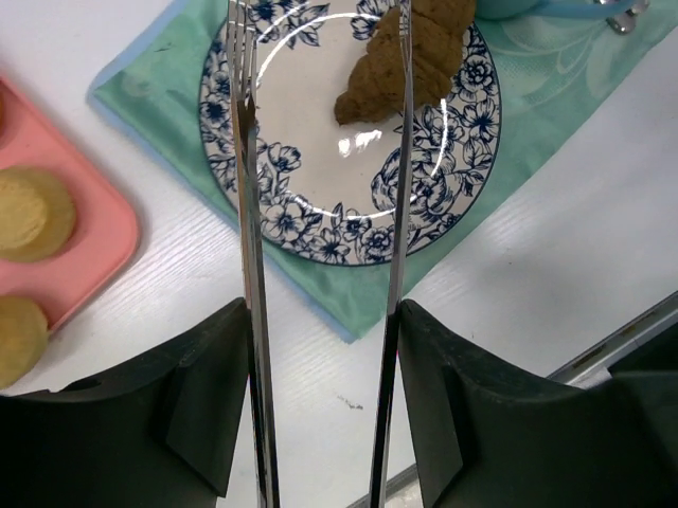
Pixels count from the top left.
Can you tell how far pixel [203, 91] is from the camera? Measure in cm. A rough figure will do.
Pixel [203, 91] is at a depth of 28 cm.
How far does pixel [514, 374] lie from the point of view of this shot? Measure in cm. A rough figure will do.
In this image, the depth of pixel [514, 374] is roughly 8 cm.
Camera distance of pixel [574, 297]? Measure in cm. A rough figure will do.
Measured from the camera, pixel [574, 297] is 34 cm away.
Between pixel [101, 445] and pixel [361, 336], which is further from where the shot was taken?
When pixel [361, 336] and pixel [101, 445] are compared by camera distance, the farther is pixel [361, 336].
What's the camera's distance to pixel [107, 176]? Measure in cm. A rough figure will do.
The distance from the camera to pixel [107, 176] is 31 cm.
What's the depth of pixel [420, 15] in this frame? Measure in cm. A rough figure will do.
Along the camera's viewing axis, pixel [420, 15] is 25 cm out.
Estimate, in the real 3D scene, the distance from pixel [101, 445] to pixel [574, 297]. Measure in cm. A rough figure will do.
The estimated distance from pixel [574, 297] to pixel [101, 445] is 36 cm.
